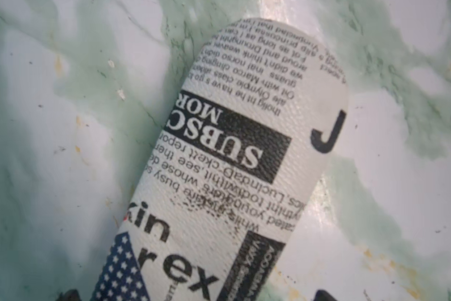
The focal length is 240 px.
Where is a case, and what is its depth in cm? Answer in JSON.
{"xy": [232, 171], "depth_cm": 8.2}
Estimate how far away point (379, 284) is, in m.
0.134
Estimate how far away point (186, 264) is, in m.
0.084
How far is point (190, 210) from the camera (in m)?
0.084
